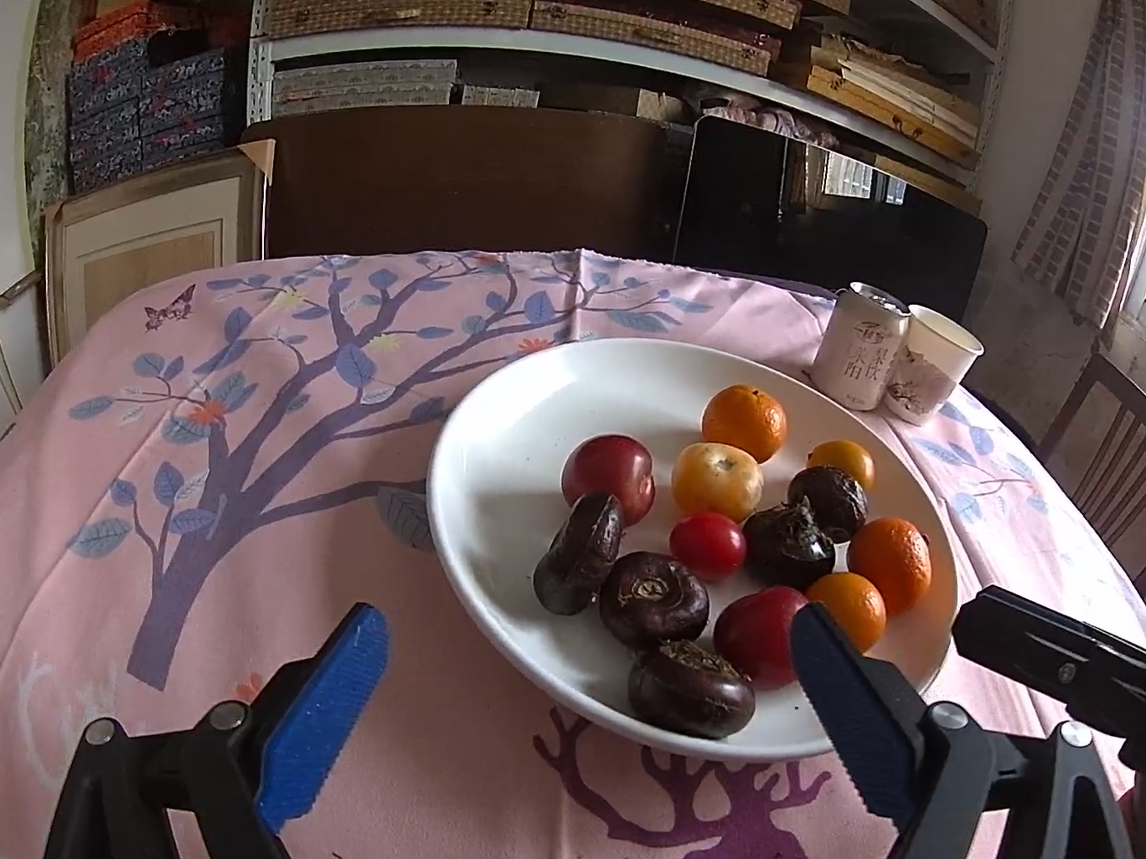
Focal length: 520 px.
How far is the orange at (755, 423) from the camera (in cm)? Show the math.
Physical span ≈ 4.5 cm
Endpoints: (707, 404), (785, 436)
Span in the image = sqrt((785 - 707)^2 + (436 - 404)^2) = 84 px
Depth = focal length * physical span / span in the image = 520 * 4.5 / 84 = 27.9 cm
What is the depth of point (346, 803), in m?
0.127
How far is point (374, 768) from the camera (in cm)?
13.9
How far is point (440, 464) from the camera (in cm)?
20.4
